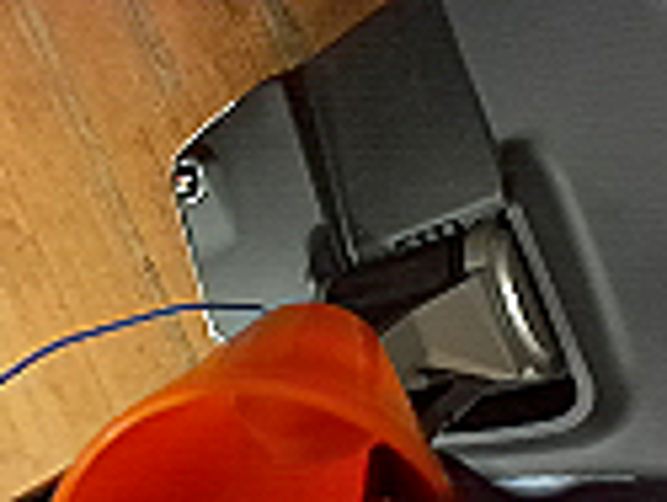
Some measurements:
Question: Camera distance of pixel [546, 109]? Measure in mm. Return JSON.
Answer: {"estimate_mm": 369}

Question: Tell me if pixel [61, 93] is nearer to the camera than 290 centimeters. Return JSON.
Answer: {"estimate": true}

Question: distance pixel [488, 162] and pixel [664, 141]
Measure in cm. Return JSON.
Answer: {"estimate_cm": 13.1}

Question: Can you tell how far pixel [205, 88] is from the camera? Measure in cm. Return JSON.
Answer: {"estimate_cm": 91.8}

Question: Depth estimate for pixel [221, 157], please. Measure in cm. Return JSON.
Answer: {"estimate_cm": 58.4}

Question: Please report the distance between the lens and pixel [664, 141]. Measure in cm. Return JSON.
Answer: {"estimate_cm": 33.4}

